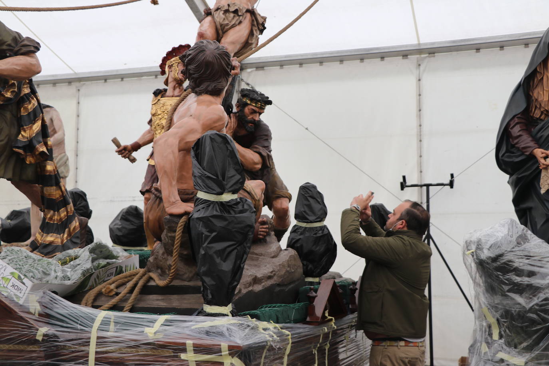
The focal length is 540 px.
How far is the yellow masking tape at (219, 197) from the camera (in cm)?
217.6
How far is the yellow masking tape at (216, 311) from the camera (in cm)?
214.1
